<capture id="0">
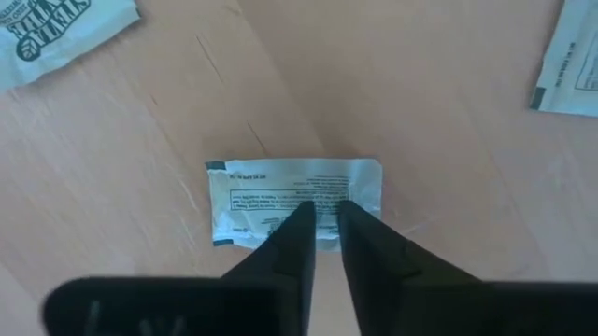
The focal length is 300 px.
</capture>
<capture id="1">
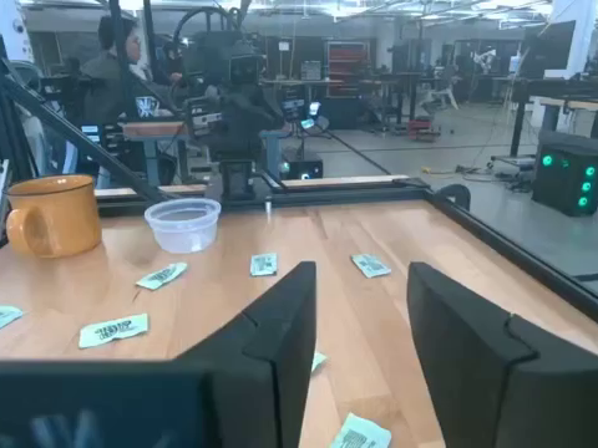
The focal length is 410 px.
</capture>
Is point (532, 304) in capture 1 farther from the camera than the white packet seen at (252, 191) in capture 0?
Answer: yes
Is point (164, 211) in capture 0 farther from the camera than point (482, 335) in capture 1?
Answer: yes
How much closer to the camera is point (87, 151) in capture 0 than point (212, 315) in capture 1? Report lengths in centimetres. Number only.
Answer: 32.2
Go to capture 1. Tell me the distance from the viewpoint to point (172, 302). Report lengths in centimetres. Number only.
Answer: 45.5
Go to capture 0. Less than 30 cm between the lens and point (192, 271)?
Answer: yes
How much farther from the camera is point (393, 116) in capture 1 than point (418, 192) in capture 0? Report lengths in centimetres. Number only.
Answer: 487.0
